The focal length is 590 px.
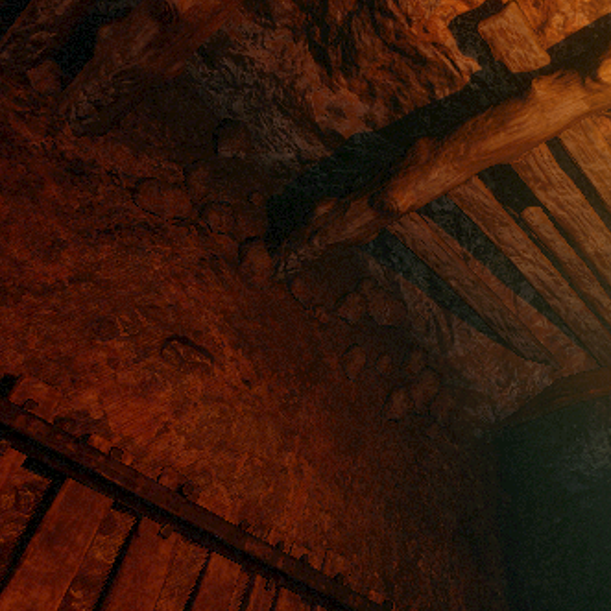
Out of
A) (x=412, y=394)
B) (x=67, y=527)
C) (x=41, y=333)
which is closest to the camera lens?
(x=67, y=527)

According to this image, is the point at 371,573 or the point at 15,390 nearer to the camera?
the point at 15,390

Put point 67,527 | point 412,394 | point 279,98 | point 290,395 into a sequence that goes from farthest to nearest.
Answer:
1. point 412,394
2. point 279,98
3. point 290,395
4. point 67,527

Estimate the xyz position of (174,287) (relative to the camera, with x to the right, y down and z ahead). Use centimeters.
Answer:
(-75, -13, 371)

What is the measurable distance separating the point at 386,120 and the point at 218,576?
9.53ft

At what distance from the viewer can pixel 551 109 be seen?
2.85 meters

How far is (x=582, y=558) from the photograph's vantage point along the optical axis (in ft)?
19.0

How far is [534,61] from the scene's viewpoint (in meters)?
3.00

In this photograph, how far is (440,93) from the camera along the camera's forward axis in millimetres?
3620

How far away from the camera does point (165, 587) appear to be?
3.13 m

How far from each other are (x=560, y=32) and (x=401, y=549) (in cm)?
360

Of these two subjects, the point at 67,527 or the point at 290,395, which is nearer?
the point at 67,527

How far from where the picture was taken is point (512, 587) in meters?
5.47

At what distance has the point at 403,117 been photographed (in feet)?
12.8

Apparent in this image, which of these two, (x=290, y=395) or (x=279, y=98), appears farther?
(x=279, y=98)

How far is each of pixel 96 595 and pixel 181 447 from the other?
0.71 metres

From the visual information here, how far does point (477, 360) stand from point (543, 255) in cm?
138

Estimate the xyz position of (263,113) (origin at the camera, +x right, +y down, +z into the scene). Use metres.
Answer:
(-0.30, -1.45, 4.37)

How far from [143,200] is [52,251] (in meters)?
0.64

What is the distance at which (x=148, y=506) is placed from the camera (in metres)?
3.09

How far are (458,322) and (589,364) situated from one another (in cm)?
120

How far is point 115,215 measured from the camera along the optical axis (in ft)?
12.2

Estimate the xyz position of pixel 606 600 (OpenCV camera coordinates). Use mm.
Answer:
(2931, 2828, 5677)
